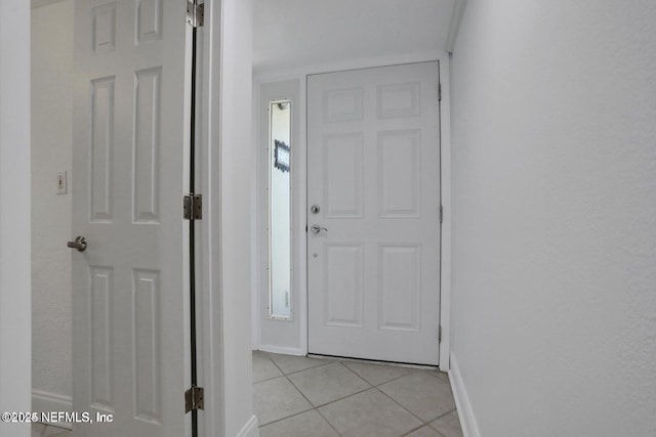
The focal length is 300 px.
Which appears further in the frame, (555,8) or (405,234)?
(405,234)

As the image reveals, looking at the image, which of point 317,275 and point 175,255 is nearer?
point 175,255

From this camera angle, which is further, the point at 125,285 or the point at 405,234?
the point at 405,234

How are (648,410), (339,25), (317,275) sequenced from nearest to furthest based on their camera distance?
(648,410) → (339,25) → (317,275)

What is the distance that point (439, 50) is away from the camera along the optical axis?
2189mm

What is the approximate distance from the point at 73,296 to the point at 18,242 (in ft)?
3.70

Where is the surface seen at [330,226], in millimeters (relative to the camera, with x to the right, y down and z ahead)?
(20, 64, 2385)

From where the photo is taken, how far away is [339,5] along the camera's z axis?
1.76 meters

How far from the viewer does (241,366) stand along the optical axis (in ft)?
4.51

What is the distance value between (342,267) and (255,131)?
132 centimetres

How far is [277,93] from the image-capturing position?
98.6 inches

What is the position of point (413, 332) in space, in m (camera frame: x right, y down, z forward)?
(0.63, 0.83, 2.23)

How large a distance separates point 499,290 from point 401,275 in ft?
4.14

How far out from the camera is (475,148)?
1.38m

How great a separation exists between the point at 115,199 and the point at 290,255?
4.46ft

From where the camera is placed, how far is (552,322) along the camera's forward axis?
65cm

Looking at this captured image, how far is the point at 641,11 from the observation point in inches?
16.1

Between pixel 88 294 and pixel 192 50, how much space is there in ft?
3.81

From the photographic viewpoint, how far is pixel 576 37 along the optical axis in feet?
1.83

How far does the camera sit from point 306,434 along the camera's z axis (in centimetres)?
153

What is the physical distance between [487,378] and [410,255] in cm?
115

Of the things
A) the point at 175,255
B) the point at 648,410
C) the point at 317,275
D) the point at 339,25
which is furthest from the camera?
the point at 317,275

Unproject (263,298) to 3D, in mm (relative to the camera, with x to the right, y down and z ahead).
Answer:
(-529, 661, 2520)
